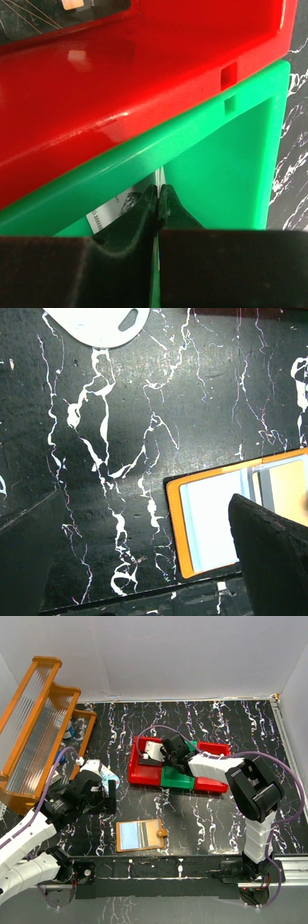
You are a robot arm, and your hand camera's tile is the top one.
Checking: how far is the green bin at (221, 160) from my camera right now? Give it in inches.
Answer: About 5.6 inches
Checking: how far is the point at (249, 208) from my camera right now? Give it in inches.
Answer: About 5.5 inches
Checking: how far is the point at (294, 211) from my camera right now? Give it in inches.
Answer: About 18.0 inches
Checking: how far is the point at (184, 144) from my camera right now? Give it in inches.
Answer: About 3.2 inches
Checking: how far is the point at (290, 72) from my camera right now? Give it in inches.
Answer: About 10.2 inches
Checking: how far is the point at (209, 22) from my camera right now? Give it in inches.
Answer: About 4.0 inches
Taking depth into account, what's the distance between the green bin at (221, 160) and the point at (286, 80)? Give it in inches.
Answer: About 2.1 inches
